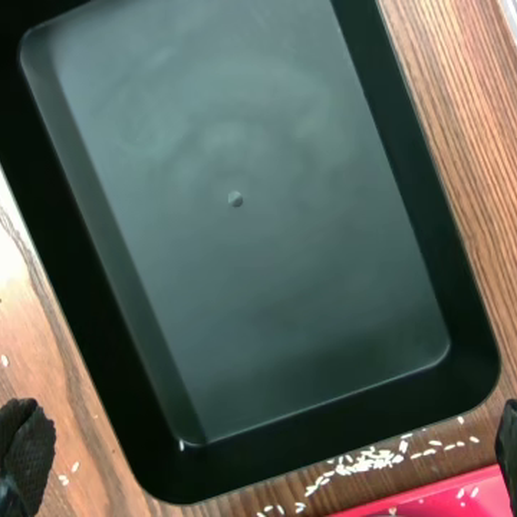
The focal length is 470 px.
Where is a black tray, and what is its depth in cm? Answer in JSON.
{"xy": [203, 124], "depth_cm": 25.0}
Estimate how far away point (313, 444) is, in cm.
24.3
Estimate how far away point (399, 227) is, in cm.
25.1
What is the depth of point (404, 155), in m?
0.237
